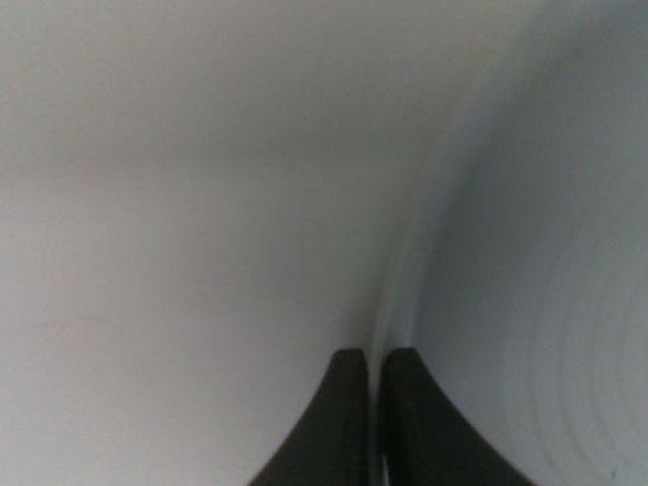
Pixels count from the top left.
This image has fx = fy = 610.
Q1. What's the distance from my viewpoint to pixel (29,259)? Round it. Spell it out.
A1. eleven centimetres

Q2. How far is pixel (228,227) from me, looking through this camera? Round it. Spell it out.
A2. twelve centimetres

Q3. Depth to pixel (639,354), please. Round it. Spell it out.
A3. thirteen centimetres

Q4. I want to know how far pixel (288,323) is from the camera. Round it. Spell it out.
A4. twelve centimetres

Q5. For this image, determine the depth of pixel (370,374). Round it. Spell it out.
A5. twelve centimetres

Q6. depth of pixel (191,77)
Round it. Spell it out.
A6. eleven centimetres

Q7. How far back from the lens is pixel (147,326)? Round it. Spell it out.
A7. twelve centimetres

